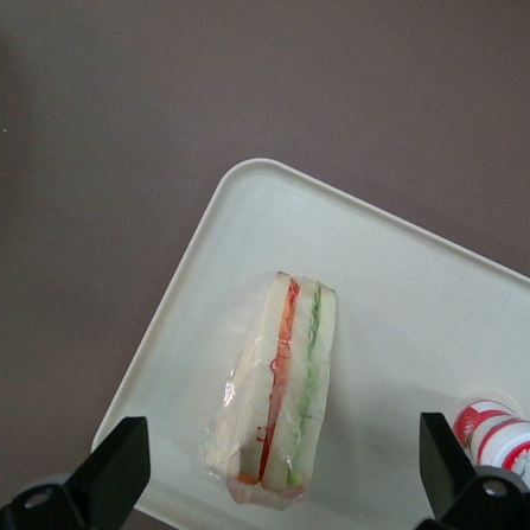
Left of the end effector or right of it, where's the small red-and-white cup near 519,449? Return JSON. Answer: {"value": "right"}
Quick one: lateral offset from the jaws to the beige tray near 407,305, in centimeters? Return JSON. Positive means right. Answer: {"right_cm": 8.0}
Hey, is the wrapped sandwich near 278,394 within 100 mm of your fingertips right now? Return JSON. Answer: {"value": true}
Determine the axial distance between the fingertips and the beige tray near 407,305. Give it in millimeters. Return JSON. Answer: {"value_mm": 171}
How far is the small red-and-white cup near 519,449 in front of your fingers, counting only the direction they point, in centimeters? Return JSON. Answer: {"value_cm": 6.1}
